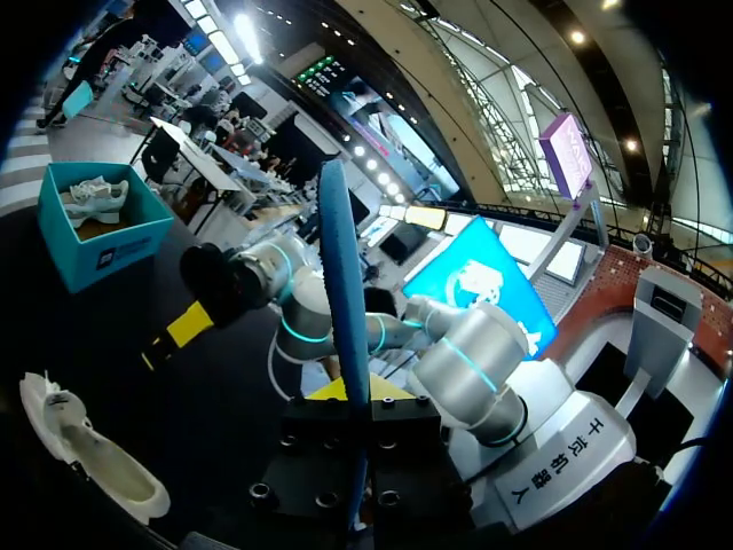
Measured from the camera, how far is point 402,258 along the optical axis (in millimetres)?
5710

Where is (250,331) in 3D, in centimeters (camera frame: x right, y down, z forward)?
(-38.4, 17.2, 74.0)

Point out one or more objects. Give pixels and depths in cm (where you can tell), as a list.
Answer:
- white shoe (79,446)
- insole (341,262): 6.6 cm

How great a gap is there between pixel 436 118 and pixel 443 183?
1.952 meters

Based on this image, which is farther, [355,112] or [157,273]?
[355,112]

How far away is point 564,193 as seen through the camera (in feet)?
4.632

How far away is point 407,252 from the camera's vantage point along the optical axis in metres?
5.729

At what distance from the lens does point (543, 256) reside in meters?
1.550

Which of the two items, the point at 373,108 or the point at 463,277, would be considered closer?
the point at 463,277

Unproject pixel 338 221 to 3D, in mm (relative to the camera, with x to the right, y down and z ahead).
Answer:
(-7, -16, 65)

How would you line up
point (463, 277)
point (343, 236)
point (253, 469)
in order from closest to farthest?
point (343, 236) < point (253, 469) < point (463, 277)

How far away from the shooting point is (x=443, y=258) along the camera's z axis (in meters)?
1.315

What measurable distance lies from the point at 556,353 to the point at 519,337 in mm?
2009

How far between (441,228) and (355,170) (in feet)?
9.812

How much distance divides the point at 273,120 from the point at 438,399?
725.7 centimetres

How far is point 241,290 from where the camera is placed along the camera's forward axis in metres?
0.292

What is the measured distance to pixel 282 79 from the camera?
474.1 centimetres

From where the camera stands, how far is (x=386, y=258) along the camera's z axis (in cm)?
588.7
